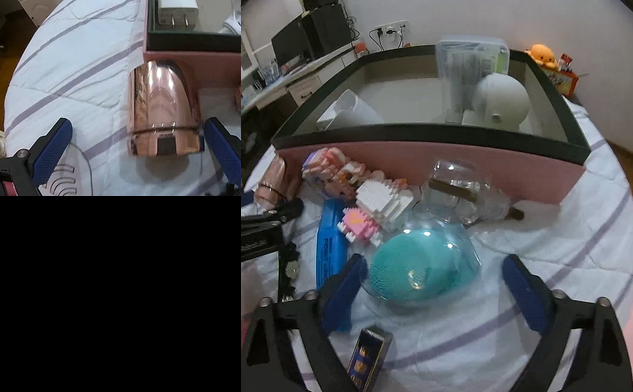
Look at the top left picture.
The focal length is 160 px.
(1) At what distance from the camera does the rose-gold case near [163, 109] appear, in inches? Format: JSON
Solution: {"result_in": 3.0}
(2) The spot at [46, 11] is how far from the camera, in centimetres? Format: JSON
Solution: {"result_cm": 89.1}
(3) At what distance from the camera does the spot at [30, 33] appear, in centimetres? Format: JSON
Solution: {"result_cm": 134.6}
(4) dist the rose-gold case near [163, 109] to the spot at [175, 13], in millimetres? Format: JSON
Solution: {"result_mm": 98}
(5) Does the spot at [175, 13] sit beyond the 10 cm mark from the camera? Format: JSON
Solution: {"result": true}
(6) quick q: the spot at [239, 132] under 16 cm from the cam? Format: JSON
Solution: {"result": true}
